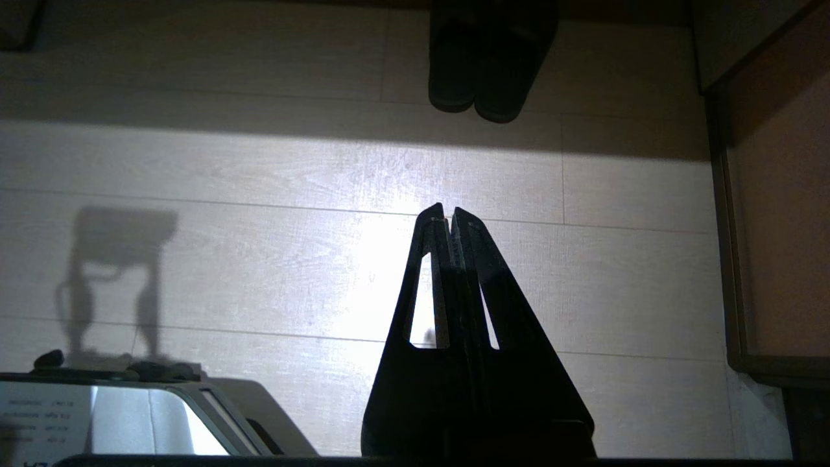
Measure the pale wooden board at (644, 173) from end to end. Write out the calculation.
Actual span: about 24.2 cm
Opposite edges: (563, 169), (711, 178)
Apparent span = sqrt((711 - 563)^2 + (178 - 169)^2) = 148 px
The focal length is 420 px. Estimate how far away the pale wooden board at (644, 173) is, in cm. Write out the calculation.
Depth = focal length * actual span / apparent span = 420 * 24.2 / 148 = 68.7 cm
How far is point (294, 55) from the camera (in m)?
0.72
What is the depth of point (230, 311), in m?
0.62
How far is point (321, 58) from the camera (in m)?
0.72
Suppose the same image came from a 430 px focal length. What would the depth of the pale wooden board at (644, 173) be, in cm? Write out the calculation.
Depth = focal length * actual span / apparent span = 430 * 24.2 / 148 = 70.3 cm
